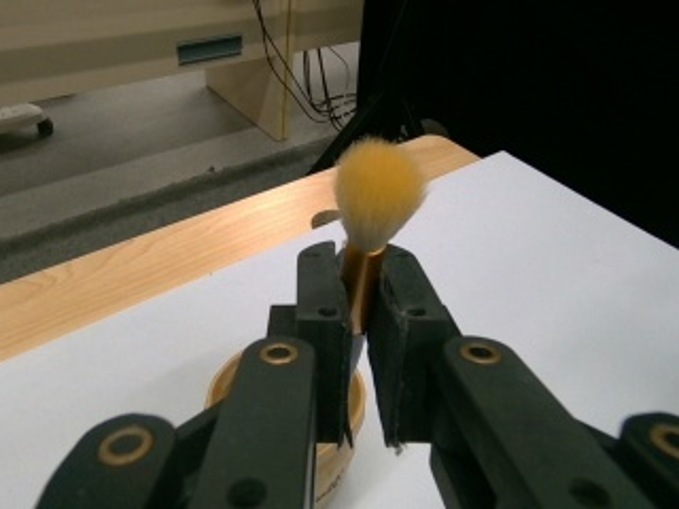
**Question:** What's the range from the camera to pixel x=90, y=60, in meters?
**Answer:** 1.140 m

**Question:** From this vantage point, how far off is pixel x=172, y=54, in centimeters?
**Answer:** 127.3 cm

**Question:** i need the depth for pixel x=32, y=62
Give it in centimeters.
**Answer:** 106.0 cm

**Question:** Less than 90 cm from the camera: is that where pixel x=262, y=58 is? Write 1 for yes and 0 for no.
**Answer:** 0

